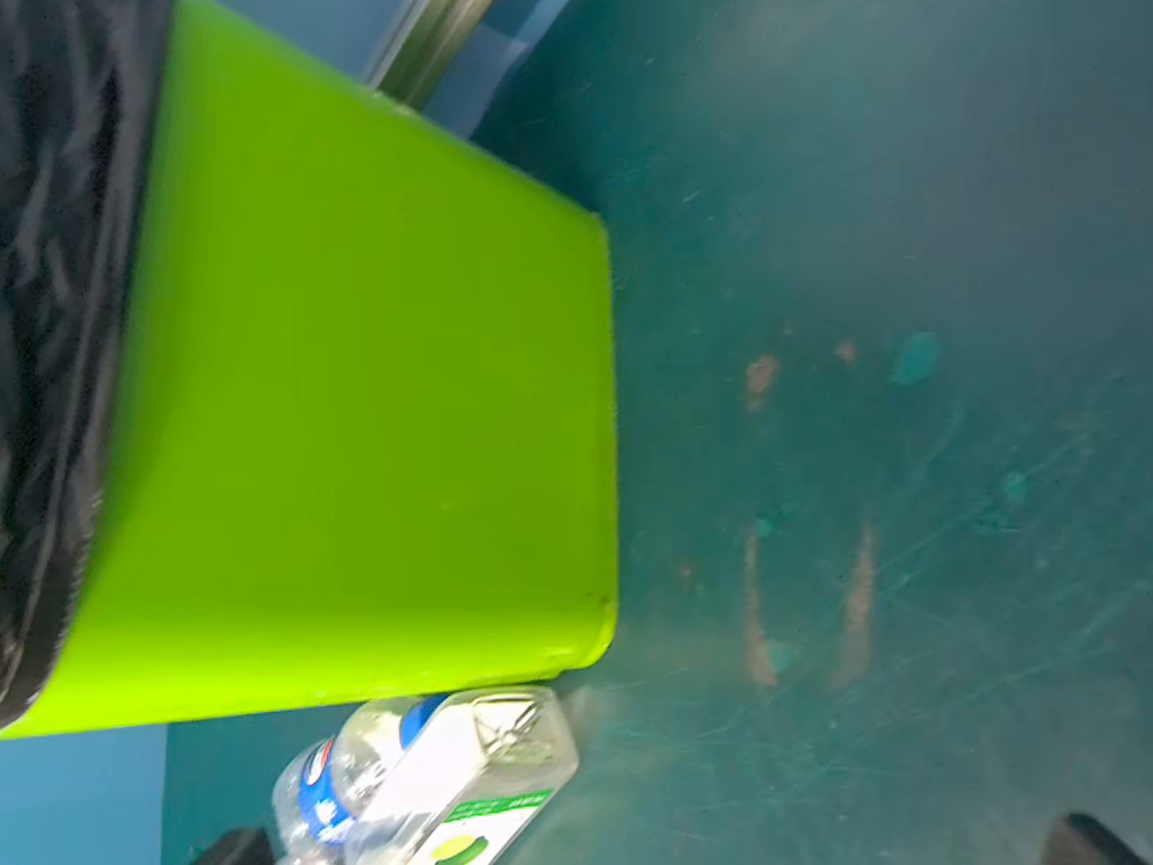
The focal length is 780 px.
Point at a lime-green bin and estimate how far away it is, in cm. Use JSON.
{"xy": [360, 511], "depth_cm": 28.1}
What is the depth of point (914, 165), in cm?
29.0
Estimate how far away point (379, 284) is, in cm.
30.3
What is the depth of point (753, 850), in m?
0.292
